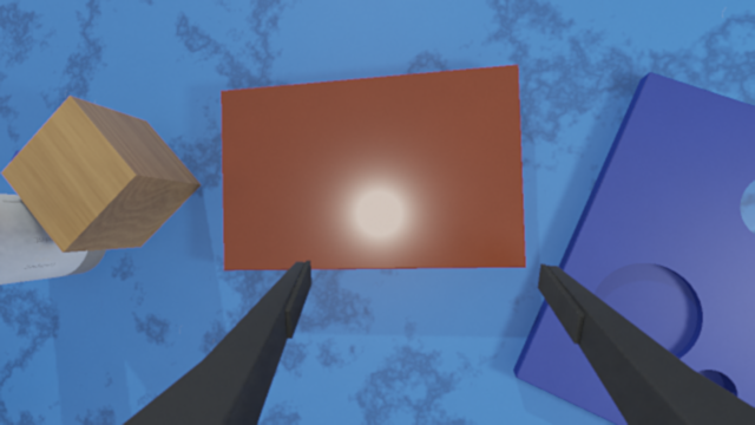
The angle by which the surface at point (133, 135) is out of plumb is 0 deg.
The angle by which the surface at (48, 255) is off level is 90 deg.
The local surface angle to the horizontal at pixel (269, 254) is 0 deg.
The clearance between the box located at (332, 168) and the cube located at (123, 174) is 2.7 centimetres.
